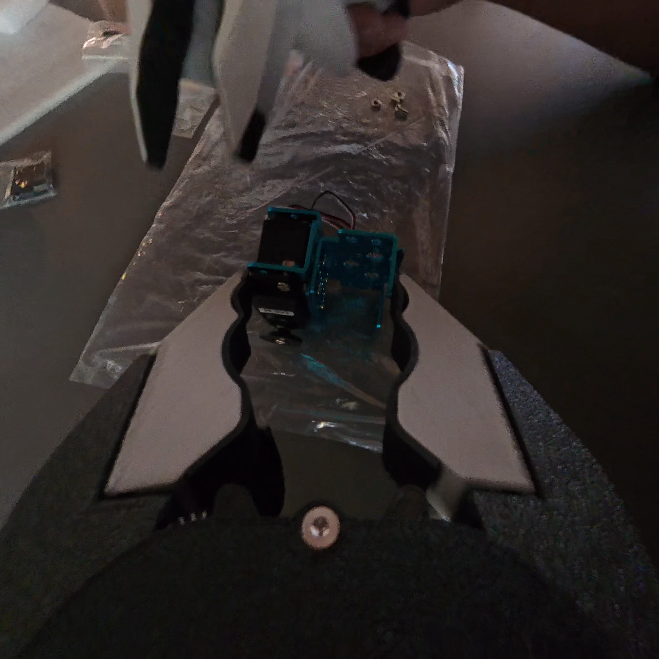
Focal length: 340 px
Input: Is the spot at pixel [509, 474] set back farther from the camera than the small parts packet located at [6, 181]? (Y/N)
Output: N
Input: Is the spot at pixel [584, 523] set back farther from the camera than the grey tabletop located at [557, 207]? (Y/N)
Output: N
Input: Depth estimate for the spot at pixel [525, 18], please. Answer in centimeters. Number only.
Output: 28.6
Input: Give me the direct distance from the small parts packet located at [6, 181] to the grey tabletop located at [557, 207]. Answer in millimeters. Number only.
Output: 352
